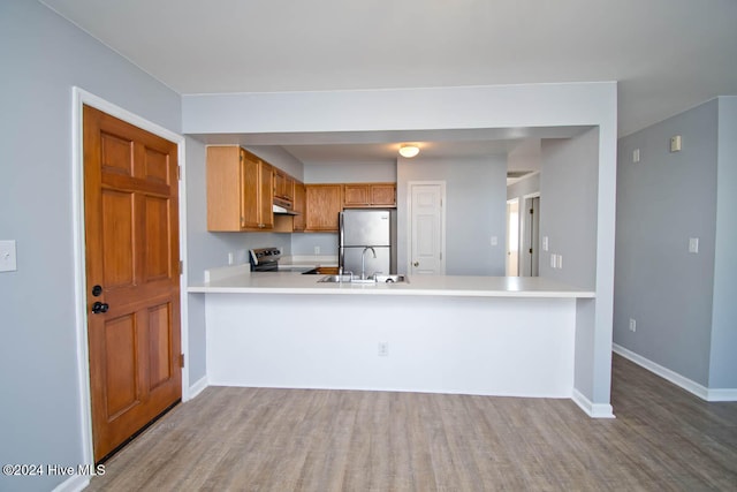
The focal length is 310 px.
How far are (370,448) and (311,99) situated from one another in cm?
242

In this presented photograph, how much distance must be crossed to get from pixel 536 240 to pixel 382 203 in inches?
125

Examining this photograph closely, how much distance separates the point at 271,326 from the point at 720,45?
3.52 metres

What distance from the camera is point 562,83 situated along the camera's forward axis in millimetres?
2215

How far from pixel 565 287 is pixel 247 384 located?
274 centimetres

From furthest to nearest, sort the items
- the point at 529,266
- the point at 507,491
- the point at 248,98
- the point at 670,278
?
1. the point at 529,266
2. the point at 670,278
3. the point at 248,98
4. the point at 507,491

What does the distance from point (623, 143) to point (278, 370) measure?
4212 millimetres

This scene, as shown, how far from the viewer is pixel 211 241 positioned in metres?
2.74

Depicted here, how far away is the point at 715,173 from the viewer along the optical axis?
8.04 feet

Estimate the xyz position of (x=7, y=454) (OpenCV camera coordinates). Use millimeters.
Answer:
(-1503, 868, 1308)

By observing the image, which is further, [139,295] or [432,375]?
[432,375]

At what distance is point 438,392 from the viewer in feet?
8.57

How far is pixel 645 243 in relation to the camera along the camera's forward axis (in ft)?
10.1

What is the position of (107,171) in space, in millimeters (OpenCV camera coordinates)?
(-1493, -429, 1799)

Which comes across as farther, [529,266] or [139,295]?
[529,266]

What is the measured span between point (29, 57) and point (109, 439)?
2006 millimetres

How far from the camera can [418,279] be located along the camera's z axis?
278 centimetres

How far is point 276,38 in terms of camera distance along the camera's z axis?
1.73 metres

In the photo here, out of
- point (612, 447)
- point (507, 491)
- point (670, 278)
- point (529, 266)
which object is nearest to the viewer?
point (507, 491)

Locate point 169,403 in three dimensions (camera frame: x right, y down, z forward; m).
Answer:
(-1.47, 1.17, 2.32)

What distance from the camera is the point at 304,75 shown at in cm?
212

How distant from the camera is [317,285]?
2.54 metres

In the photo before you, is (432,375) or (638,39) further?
(432,375)
